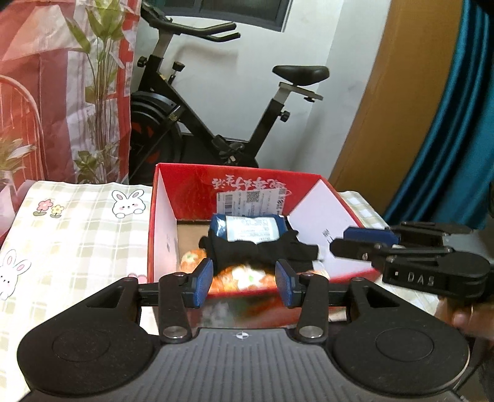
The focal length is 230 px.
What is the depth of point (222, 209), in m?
0.421
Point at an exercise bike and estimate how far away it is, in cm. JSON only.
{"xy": [158, 108], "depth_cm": 93.0}
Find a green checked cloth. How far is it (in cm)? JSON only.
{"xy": [74, 239], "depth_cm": 33.2}
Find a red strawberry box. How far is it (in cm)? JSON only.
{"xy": [187, 193], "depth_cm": 38.4}
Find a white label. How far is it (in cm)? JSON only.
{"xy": [261, 229], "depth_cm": 40.2}
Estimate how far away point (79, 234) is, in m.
0.343
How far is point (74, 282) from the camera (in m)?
0.273
